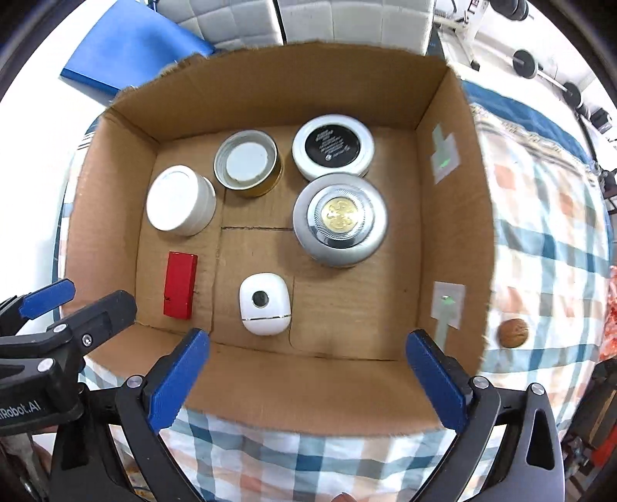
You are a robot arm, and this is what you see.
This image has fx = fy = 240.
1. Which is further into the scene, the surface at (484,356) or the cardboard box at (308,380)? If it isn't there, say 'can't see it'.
cardboard box at (308,380)
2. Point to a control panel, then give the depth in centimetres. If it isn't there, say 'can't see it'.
can't see it
